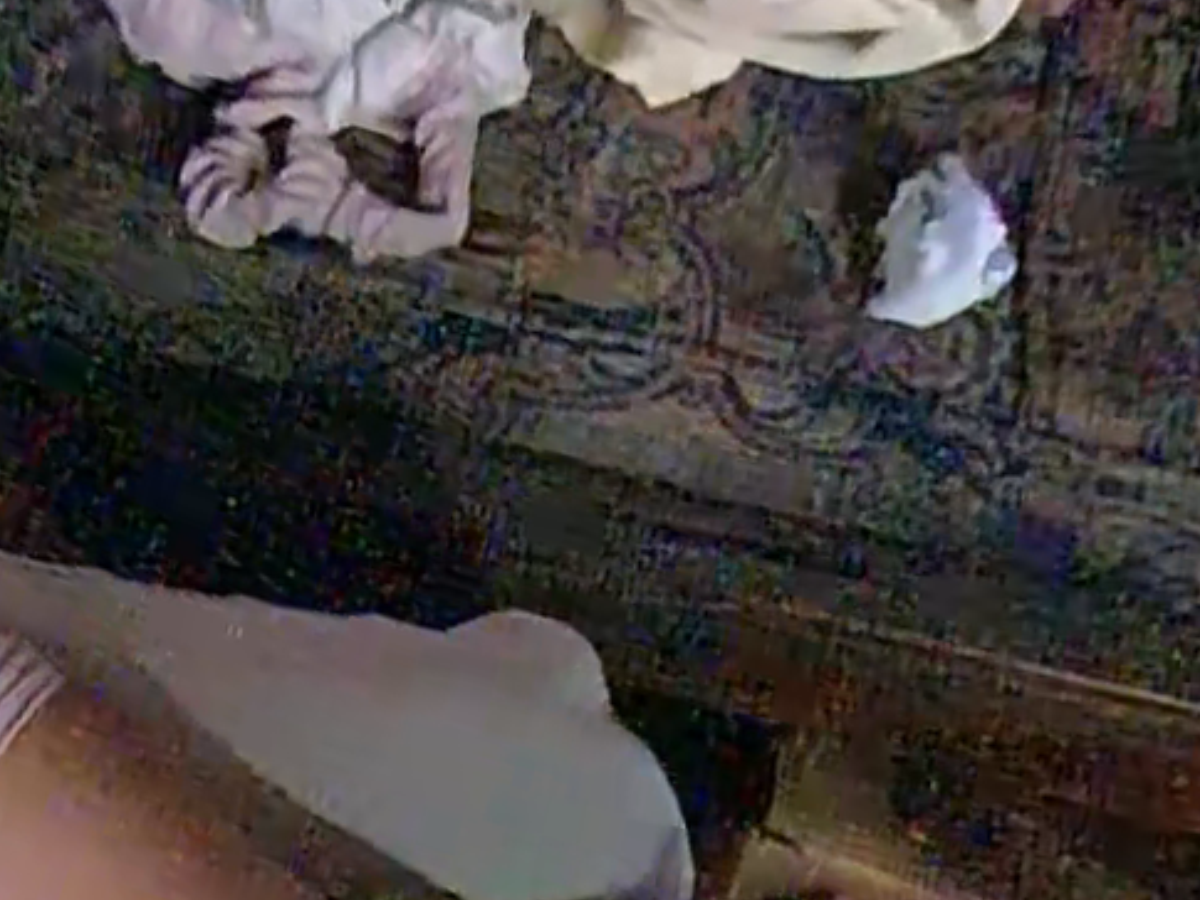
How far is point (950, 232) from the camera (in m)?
0.530
